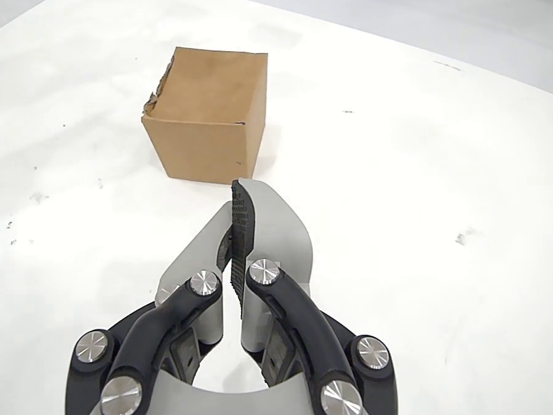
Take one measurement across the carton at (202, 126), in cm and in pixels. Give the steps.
True size ~ 11.3 cm
Edges: (198, 181), (208, 50)
Size in pixels = sqrt((208 - 198)**2 + (181 - 50)**2) = 131 px
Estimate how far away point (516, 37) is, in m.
1.432
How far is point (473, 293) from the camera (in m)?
0.212
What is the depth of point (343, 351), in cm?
6.6
